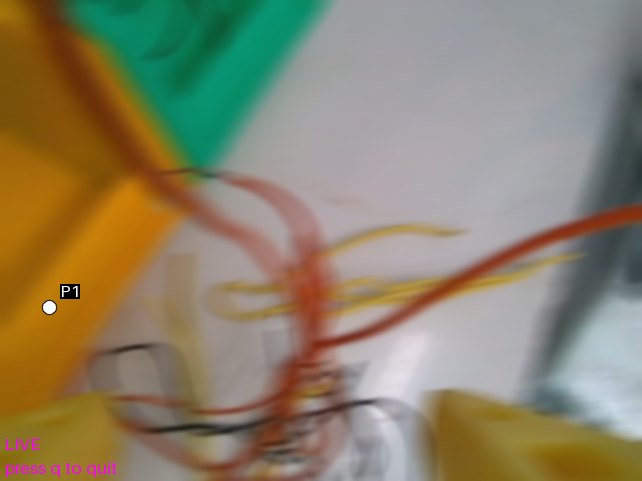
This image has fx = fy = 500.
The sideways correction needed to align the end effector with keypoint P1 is 3 inches to the left.
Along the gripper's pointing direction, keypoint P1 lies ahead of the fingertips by 2 inches.
